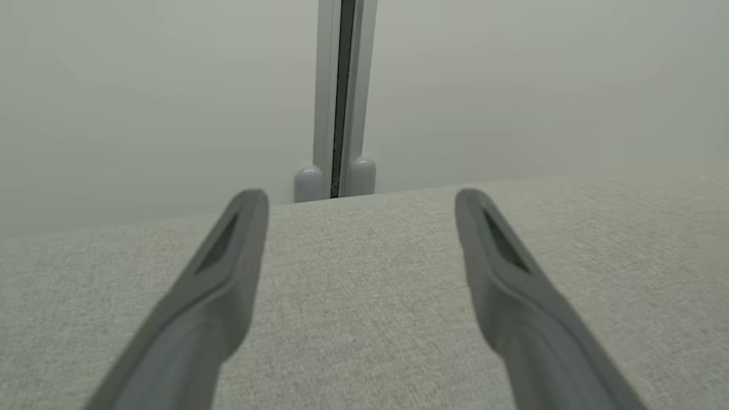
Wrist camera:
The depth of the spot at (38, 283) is 26 centimeters.
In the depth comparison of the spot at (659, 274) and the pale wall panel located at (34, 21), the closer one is the spot at (659, 274).
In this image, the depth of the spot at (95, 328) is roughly 22 centimeters.
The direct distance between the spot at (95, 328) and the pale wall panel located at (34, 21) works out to 41 centimeters.
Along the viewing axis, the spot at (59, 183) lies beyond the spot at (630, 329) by 33 centimeters.
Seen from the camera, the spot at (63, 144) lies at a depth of 55 centimeters.
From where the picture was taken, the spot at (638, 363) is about 22 centimeters away.
